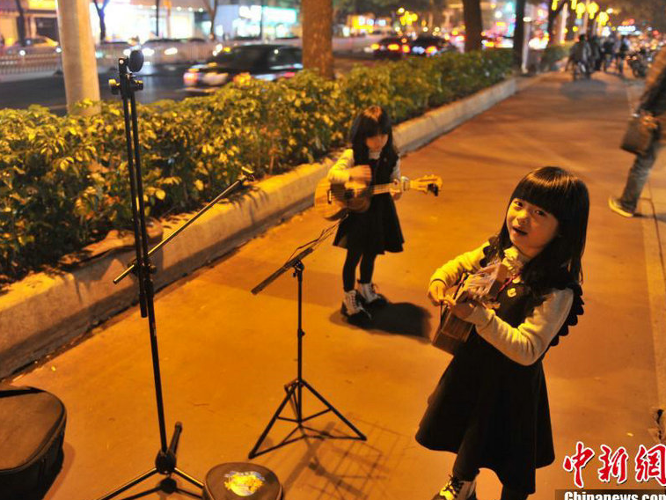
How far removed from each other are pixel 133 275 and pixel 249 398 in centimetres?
163

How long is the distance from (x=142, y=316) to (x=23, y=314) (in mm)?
1574

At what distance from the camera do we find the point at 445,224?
691 cm

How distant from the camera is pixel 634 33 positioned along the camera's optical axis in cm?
7076

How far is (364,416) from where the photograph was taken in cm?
358

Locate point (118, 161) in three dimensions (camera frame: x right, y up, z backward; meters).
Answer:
(-1.72, 0.71, -5.08)

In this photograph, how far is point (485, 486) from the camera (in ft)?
10.2

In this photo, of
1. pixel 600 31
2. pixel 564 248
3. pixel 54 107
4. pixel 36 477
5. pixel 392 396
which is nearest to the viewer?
pixel 564 248

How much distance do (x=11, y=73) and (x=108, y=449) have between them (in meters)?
23.6

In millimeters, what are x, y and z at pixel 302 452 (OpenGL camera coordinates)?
(-160, -1047, -3293)

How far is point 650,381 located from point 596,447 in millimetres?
881

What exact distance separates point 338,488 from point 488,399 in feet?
3.11

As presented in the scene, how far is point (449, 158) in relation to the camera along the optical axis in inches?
405

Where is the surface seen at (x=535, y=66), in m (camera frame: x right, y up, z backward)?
(9.16, 8.31, -29.26)

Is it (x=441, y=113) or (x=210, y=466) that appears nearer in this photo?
(x=210, y=466)

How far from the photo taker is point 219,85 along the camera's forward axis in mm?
14731

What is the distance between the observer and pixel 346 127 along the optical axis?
8.70m

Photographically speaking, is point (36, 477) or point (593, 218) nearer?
point (36, 477)

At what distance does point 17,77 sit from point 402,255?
70.4 ft

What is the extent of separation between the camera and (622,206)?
741 cm

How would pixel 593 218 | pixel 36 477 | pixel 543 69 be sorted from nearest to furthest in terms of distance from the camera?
pixel 36 477 → pixel 593 218 → pixel 543 69

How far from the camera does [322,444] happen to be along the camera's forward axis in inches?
132
